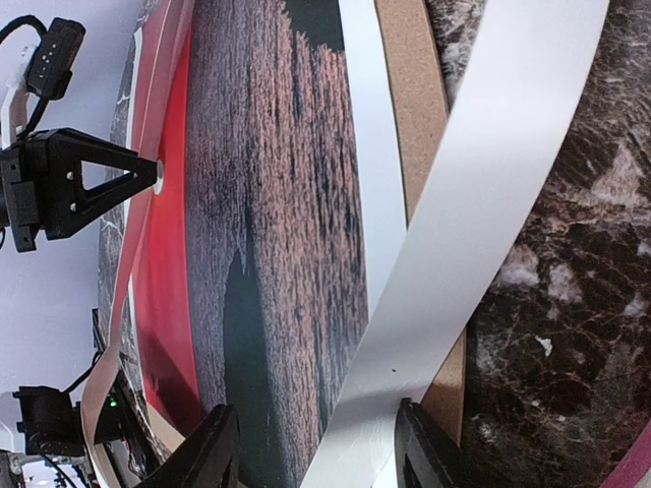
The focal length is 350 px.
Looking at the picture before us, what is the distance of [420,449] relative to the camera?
0.236 ft

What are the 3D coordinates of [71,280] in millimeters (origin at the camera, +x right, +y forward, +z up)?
(-403, 475, -59)

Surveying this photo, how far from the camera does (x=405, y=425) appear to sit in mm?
87

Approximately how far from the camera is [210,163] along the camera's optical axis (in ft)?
0.589

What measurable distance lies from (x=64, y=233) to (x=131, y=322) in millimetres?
158

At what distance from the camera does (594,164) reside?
63 mm

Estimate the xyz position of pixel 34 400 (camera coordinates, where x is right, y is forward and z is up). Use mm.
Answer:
(-337, 292, -186)

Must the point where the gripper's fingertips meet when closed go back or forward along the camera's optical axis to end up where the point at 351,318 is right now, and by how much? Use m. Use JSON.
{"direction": "forward", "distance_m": 0.018}

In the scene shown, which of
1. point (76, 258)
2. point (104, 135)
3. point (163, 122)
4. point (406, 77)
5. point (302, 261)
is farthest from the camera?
point (76, 258)

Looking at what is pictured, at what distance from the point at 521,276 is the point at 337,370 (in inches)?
2.71

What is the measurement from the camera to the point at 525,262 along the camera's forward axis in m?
0.077

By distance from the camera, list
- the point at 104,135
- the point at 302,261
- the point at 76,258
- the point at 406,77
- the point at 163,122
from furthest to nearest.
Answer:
the point at 76,258, the point at 104,135, the point at 163,122, the point at 302,261, the point at 406,77

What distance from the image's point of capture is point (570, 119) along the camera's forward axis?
0.065m

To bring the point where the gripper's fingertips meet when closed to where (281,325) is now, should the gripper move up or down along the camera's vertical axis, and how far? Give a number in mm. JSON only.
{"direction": "up", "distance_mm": 19}

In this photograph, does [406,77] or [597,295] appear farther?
[406,77]

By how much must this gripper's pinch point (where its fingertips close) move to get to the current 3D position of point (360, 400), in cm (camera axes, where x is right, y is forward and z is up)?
(1.4, 1.0, 0.2)

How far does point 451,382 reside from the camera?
0.088m

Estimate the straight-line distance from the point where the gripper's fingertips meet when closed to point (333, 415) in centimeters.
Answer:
1.9

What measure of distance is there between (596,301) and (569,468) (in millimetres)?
47

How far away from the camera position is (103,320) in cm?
44.1

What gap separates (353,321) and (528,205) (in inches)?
2.52

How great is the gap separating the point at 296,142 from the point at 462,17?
0.075 metres

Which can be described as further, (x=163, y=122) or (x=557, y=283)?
(x=163, y=122)

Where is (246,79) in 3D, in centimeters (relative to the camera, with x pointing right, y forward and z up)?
(-3.4, 15.5, 8.0)

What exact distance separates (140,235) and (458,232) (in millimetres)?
264

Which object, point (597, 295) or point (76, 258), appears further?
point (76, 258)

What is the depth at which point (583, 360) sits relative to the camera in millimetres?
65
